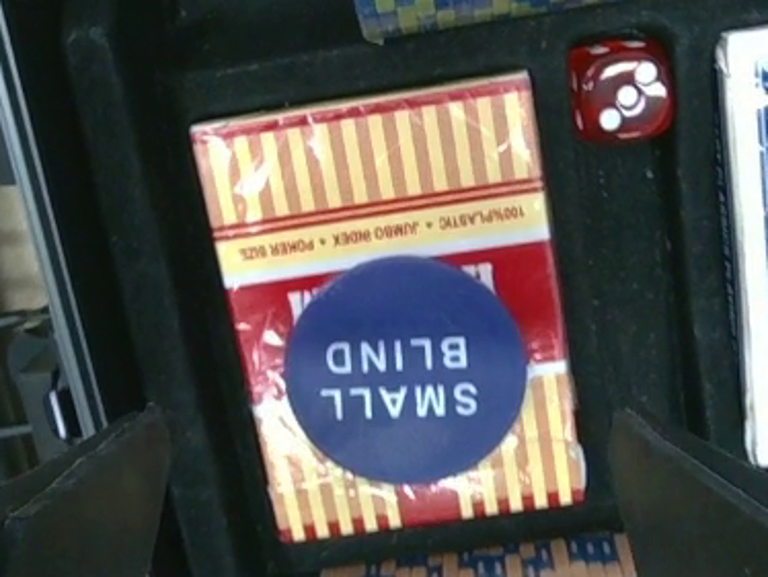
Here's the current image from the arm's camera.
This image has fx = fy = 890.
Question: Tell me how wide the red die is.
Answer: 1.9cm

